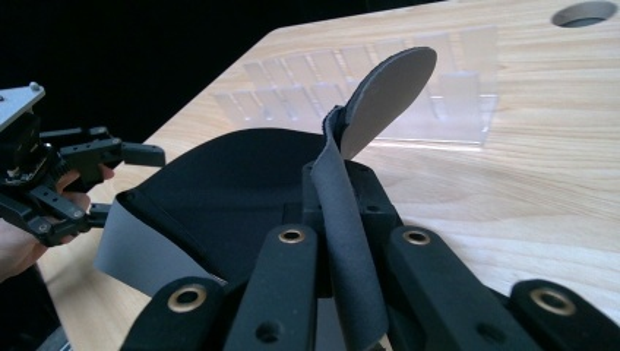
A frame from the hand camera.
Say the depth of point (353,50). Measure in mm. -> approximately 315 mm
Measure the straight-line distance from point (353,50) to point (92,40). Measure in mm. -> approximately 812 mm
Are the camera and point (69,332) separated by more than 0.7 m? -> no
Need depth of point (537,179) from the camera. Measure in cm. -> approximately 21.6 cm
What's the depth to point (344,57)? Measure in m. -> approximately 0.326 m
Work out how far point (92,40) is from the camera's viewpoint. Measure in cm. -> approximately 81.2 cm
